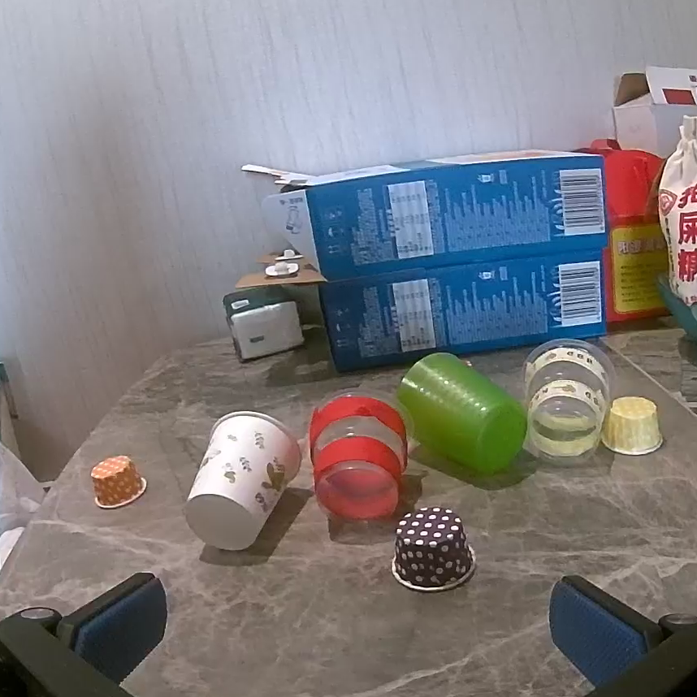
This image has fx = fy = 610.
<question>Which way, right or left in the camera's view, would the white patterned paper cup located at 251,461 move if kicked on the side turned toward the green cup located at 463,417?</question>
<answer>left</answer>
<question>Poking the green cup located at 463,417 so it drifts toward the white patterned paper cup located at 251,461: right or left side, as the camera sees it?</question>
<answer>right</answer>
